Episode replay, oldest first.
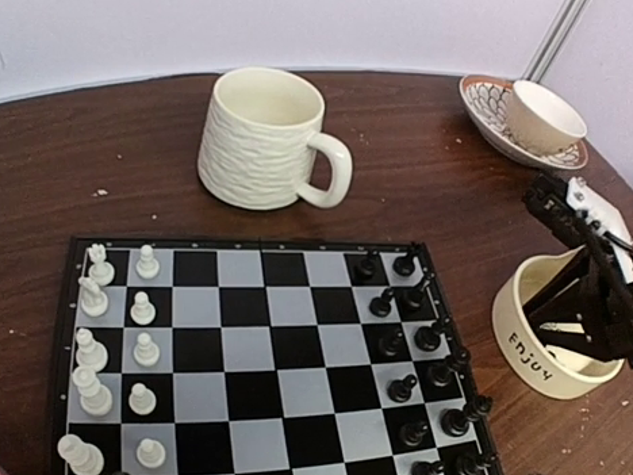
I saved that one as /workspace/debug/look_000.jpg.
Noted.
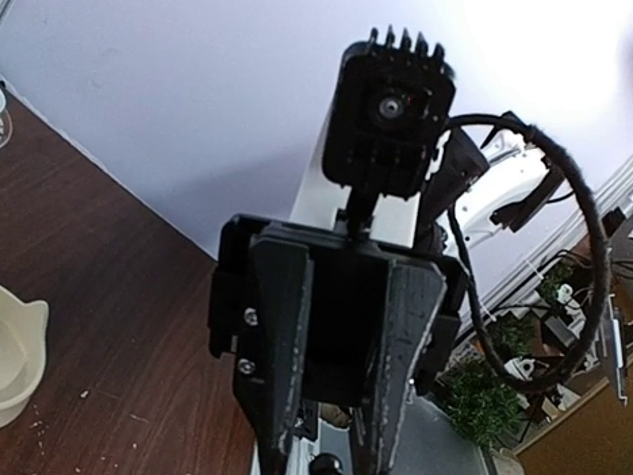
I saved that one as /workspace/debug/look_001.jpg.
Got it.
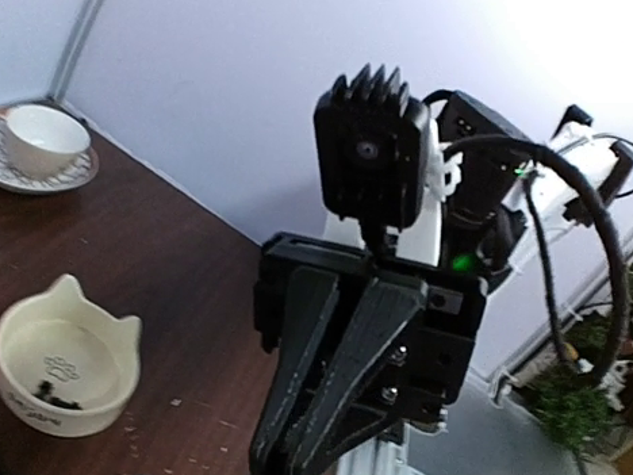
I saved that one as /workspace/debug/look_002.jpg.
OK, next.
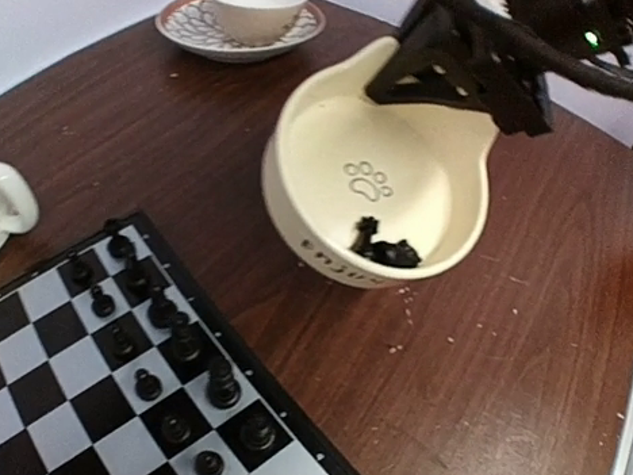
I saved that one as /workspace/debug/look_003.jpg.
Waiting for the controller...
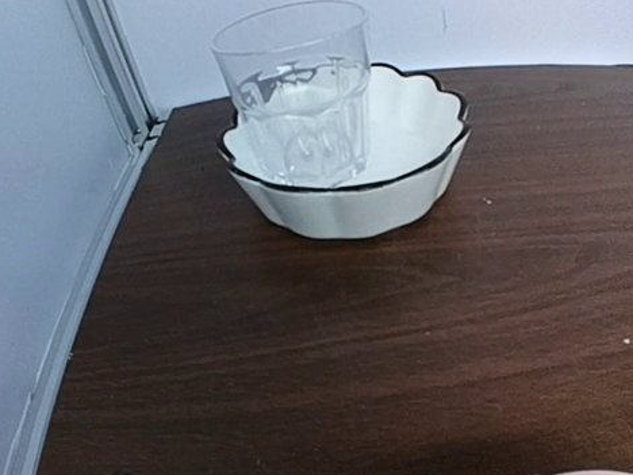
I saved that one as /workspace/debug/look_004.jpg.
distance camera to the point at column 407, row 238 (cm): 24
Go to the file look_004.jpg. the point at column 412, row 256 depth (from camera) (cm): 23
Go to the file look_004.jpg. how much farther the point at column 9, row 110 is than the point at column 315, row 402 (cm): 8
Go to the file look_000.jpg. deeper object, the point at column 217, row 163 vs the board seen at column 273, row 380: point at column 217, row 163
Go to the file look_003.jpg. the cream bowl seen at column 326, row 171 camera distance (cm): 26
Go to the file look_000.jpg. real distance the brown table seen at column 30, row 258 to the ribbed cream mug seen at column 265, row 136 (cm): 20
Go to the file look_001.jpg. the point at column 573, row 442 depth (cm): 226
